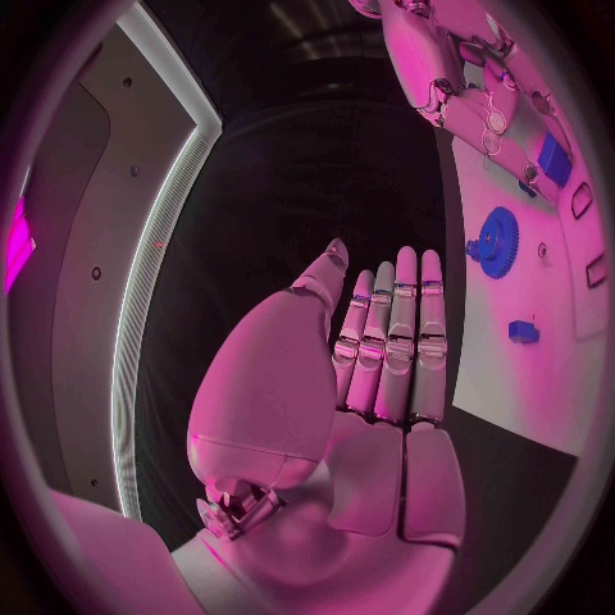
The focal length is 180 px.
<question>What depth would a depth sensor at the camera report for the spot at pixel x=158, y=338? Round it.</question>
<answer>Approximately 32 inches</answer>
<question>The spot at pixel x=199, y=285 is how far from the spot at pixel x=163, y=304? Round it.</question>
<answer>Approximately 14 inches</answer>
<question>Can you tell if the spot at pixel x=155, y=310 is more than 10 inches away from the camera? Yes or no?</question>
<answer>Yes</answer>
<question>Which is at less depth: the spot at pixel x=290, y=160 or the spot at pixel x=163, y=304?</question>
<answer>The spot at pixel x=290, y=160</answer>
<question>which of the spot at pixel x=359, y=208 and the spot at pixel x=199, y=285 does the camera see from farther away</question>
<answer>The spot at pixel x=199, y=285</answer>
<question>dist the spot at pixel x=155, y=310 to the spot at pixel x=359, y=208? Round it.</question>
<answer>Approximately 49 inches</answer>
